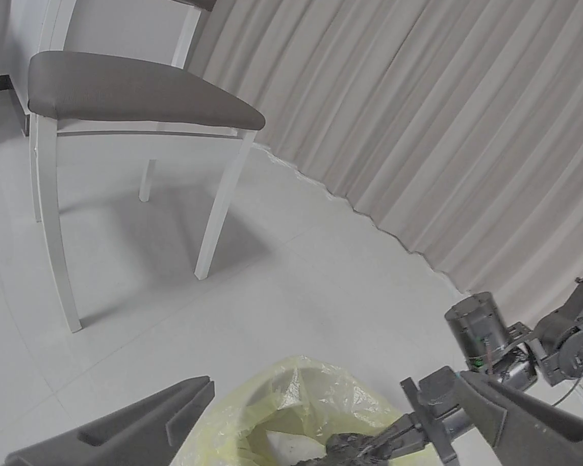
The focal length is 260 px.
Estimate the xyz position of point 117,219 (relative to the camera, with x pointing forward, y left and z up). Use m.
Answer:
(0.716, 0.517, 0.045)

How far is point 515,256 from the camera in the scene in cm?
105.7

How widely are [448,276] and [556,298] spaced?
0.636 meters

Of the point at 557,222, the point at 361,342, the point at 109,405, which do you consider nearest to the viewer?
the point at 109,405

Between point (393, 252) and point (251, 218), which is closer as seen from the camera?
point (251, 218)

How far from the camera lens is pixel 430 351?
82.1 centimetres

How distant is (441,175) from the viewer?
48.53 inches

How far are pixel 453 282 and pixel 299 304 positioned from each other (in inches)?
41.33

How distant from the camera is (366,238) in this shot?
1.314 metres

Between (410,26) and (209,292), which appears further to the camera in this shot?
(410,26)

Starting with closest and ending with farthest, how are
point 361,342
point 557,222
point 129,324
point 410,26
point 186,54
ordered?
point 129,324 → point 186,54 → point 361,342 → point 557,222 → point 410,26

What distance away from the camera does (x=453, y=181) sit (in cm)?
118.2

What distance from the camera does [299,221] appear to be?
115.1 centimetres

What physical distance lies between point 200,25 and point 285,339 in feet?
7.252

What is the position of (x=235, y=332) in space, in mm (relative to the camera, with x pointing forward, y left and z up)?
(607, 137, -236)

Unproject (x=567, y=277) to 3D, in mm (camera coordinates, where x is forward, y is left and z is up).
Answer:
(895, -1399, -211)

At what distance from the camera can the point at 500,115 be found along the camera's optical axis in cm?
99.3

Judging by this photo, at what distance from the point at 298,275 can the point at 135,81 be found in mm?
691

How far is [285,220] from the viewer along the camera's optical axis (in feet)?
3.645

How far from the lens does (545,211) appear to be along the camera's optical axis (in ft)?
3.047

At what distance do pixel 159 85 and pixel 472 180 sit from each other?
133.8 centimetres

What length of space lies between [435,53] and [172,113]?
4.697 ft

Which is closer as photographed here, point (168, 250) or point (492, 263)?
point (168, 250)
